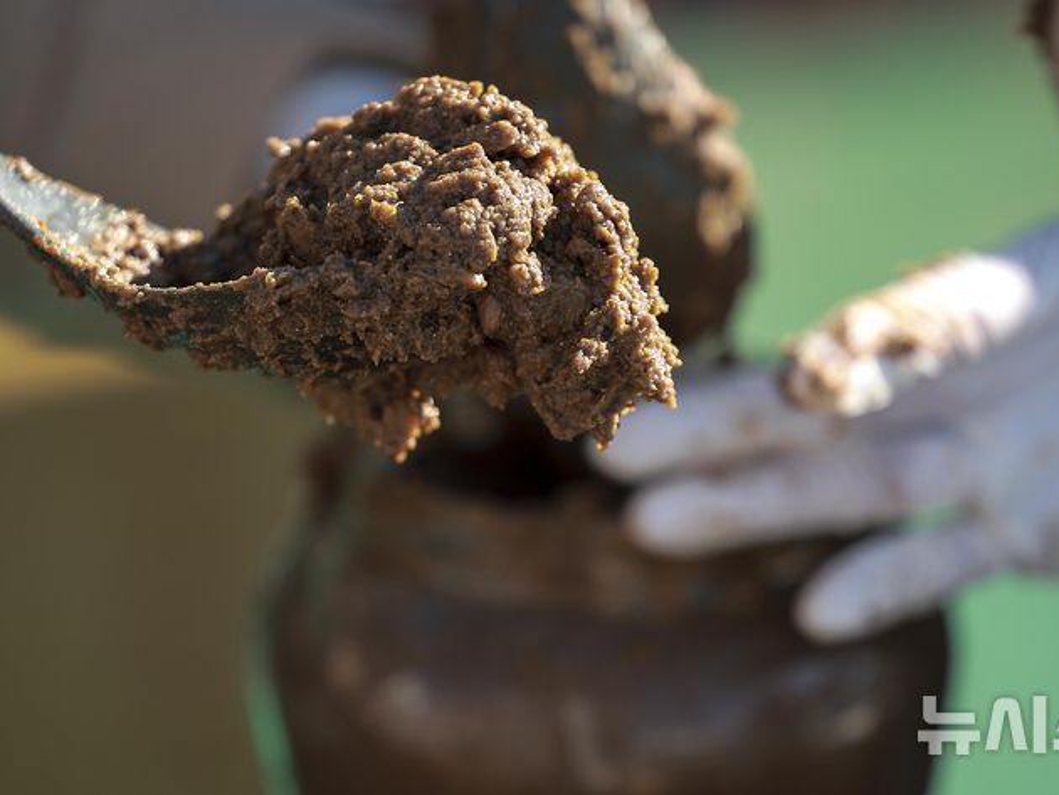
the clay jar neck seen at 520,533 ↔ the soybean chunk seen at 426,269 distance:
207 millimetres
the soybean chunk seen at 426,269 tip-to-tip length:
114 millimetres
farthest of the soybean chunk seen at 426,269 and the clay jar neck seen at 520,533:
the clay jar neck
